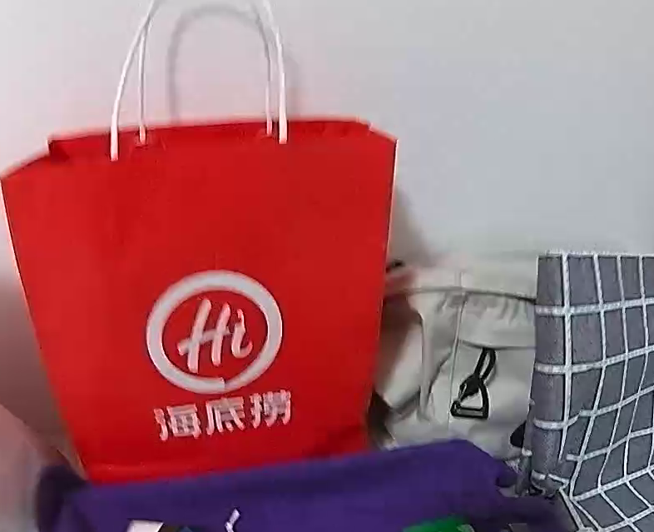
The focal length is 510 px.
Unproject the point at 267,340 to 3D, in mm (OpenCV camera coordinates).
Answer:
(-38, 47, 323)

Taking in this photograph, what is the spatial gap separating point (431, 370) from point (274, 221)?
0.633 ft

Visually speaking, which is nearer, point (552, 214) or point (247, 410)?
point (247, 410)

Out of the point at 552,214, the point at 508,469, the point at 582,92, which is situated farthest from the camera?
the point at 552,214

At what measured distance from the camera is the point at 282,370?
33.5 cm

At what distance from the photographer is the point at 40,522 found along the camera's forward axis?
0.967 ft

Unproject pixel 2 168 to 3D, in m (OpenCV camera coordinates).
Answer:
(-0.245, -0.091, 0.335)

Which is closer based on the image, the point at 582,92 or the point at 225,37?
the point at 225,37

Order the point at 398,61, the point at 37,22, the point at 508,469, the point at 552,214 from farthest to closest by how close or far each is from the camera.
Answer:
the point at 552,214 > the point at 398,61 > the point at 508,469 > the point at 37,22

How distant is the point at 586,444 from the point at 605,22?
0.425 m

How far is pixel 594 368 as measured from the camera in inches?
13.62

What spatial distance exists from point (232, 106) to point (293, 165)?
12.7cm

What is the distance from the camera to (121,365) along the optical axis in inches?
11.81

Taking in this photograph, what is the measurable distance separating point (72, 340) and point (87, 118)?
171mm

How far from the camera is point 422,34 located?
0.401 meters

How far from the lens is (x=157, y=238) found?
0.909 ft

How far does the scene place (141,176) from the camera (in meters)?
0.263

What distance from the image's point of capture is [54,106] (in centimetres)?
33.4

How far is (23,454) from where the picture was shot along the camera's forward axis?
11.85 inches

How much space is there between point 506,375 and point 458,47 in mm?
288

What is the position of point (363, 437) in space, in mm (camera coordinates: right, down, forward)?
(28, 134, 385)

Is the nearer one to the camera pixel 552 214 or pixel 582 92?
pixel 582 92

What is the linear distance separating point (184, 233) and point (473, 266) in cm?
21.6
